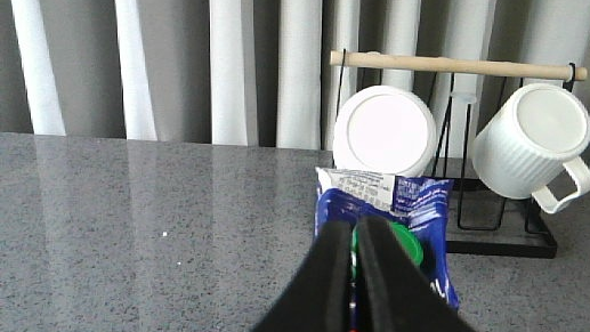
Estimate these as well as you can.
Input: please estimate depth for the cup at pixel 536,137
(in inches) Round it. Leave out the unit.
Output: 18
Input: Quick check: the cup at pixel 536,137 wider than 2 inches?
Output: yep
